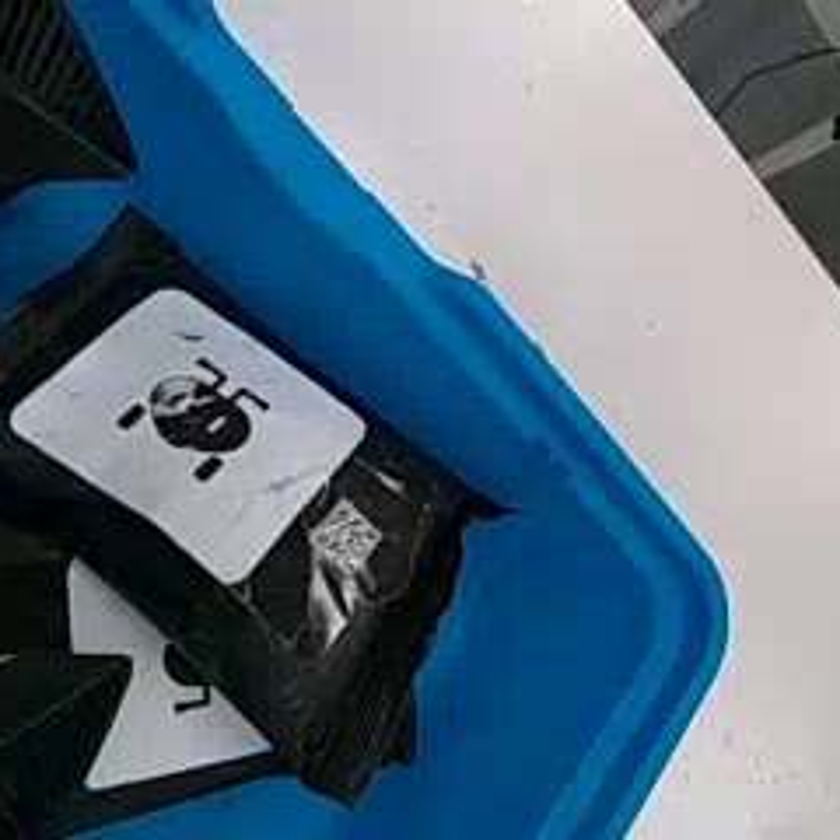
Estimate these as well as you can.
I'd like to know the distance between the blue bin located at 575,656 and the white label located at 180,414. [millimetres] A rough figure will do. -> 126 millimeters.
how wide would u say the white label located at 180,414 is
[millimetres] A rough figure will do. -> 64 millimeters.
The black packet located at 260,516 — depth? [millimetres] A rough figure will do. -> 173 millimeters.
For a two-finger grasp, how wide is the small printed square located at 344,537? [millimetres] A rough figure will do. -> 13 millimeters.
